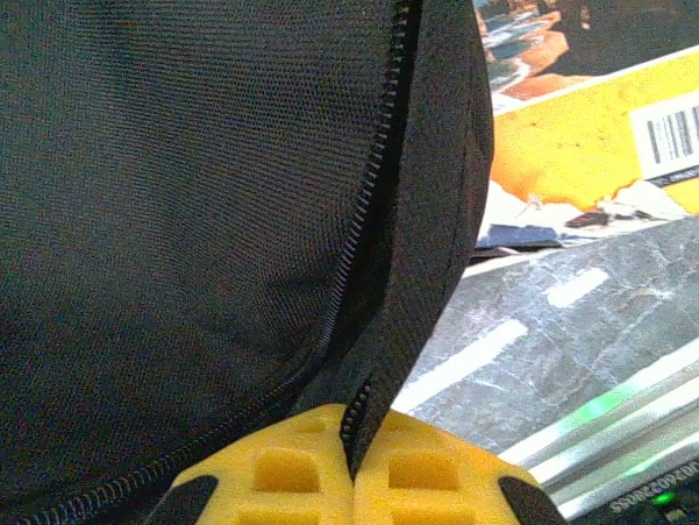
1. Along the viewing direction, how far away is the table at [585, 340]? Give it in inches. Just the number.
8
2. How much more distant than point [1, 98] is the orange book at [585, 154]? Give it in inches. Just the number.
1
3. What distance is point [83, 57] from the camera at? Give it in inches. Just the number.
6
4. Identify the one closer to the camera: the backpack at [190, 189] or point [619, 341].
backpack at [190, 189]
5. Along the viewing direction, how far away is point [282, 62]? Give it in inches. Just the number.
5
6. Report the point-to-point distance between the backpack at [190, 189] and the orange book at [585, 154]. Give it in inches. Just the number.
6
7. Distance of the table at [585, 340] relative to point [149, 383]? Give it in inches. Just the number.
7
